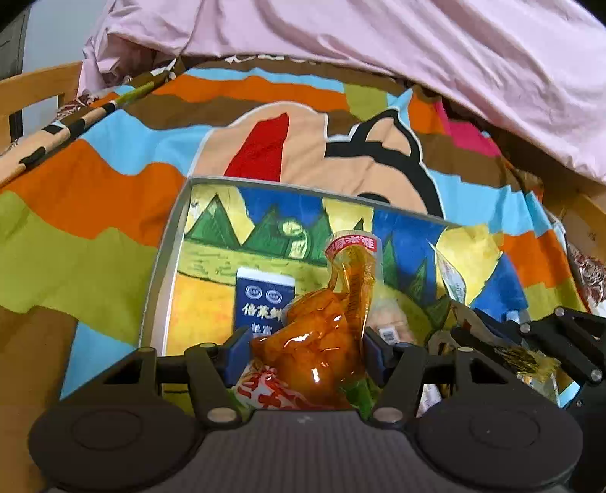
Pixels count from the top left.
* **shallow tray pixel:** (166,262)
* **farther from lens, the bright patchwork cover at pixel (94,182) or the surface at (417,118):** The surface at (417,118)
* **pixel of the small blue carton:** (265,301)
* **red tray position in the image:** Red tray not found
